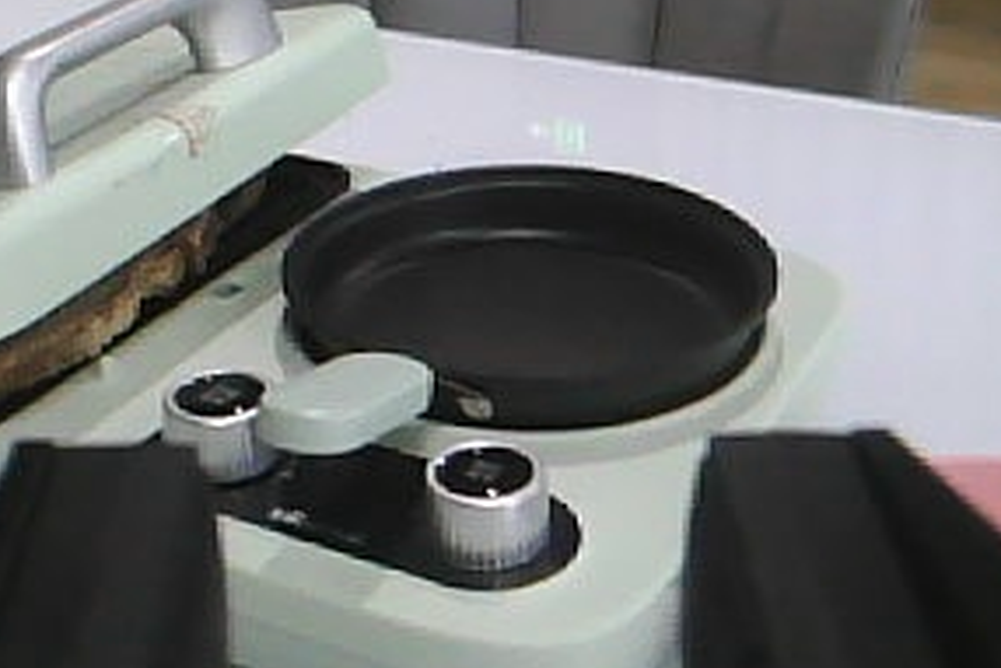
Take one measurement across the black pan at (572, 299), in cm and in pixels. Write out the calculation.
True span: about 15.4 cm
Edges: (288, 299), (771, 299)
Span in the image = 771 - 288 = 483 px
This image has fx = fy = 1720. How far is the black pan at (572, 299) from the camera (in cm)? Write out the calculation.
Distance from the camera = focal length * true span / span in the image = 1720 * 15.4 / 483 = 54.8 cm
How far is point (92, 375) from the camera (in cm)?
54.4
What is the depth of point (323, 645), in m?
0.440
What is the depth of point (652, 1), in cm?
147.2
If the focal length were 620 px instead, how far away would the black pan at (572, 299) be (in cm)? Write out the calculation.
Distance from the camera = focal length * true span / span in the image = 620 * 15.4 / 483 = 19.8 cm
